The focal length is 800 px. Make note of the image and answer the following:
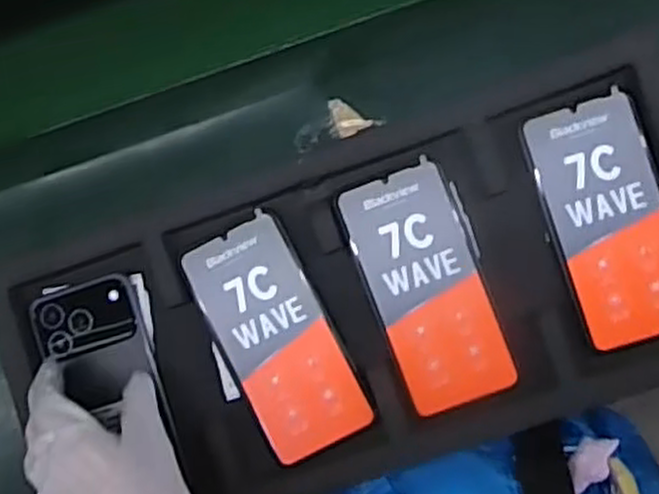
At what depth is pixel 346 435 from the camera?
534 mm

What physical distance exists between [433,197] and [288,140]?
230mm

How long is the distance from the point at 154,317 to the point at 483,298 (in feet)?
0.747

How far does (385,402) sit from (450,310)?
75mm

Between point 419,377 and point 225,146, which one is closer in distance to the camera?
point 419,377

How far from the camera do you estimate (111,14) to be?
2.603 feet

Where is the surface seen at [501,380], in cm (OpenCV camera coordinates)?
(11.5, 8.9, 53.5)

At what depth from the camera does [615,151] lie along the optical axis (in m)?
0.533

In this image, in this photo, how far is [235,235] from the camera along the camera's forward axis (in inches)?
21.49

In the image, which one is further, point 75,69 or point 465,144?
point 75,69

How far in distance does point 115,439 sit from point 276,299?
14.1 centimetres

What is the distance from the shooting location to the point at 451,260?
1.761 feet

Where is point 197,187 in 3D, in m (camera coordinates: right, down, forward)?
(-0.123, -0.056, 0.739)

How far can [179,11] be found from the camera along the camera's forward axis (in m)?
0.839

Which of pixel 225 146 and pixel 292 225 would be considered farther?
pixel 225 146

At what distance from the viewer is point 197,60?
87.4cm

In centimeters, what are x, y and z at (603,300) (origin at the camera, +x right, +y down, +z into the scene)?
(18.0, 3.5, 52.9)

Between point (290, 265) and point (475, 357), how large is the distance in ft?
0.455

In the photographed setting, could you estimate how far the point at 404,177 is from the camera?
54.2cm

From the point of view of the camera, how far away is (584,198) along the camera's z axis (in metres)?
0.533

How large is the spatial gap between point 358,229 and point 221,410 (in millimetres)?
155
